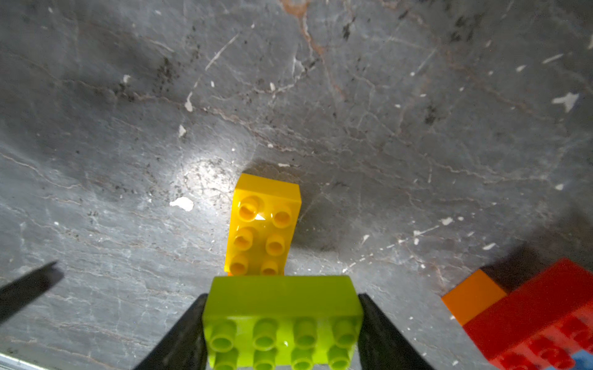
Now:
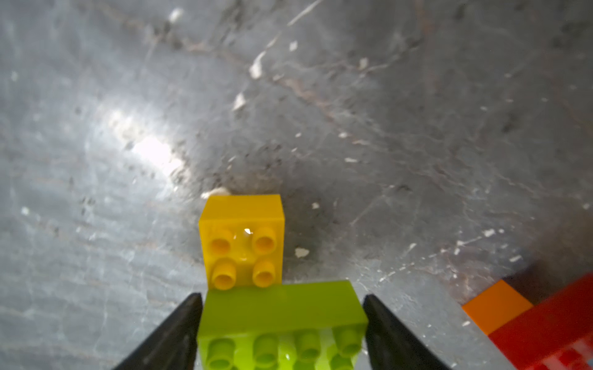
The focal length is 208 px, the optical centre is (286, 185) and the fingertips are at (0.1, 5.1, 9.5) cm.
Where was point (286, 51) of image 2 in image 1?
[208, 88]
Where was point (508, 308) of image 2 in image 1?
[483, 297]
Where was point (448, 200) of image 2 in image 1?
[389, 192]
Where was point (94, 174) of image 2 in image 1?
[94, 194]
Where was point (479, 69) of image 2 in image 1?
[381, 73]
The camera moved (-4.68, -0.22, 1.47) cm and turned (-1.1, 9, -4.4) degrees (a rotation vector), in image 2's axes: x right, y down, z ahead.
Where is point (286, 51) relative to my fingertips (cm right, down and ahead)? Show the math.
Same point in image 1: (208, 88)
Lens distortion: small
Without the rotation = (208, 88) rotated by (1.1, -9, 4.4) degrees = (176, 68)
Shift in x = 176 - 286 = -110 px
Pixels from centre = 176 - 286 = -110 px
Depth = (focal length * move right - pixels from centre * move ahead) / shift = (208 * (-4.68) - (-110) * 1.47) / (-110) = (-973.44 - (-161.7)) / (-110) = -811.74 / (-110) = 7.4 cm
Right of the camera ≈ 0.0 cm
Down from the camera ≈ -4.4 cm
Offset = (right, down, depth) - fingertips = (0.0, -4.4, 7.4) - (0.1, 5.1, 9.5) = (-0.1, -9.5, -2.1) cm
Between the fingers? no
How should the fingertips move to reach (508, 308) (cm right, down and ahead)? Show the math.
Same point in image 1: (483, 297)
Lens distortion: small
Without the rotation = (483, 297) rotated by (1.1, -9, 4.4) degrees = (420, 291)
Shift in x = 420 - 508 = -88 px
Pixels from centre = 420 - 286 = 134 px
Depth = (focal length * move right - pixels from centre * move ahead) / shift = (208 * (-4.68) - 134 * 1.47) / (-88) = (-973.44 - 196.98) / (-88) = -1170.42 / (-88) = 13.3 cm
Right of the camera ≈ 14.2 cm
Down from the camera ≈ 7.4 cm
Offset = (right, down, depth) - fingertips = (14.2, 7.4, 13.3) - (0.1, 5.1, 9.5) = (14.1, 2.3, 3.8) cm
Between the fingers? no
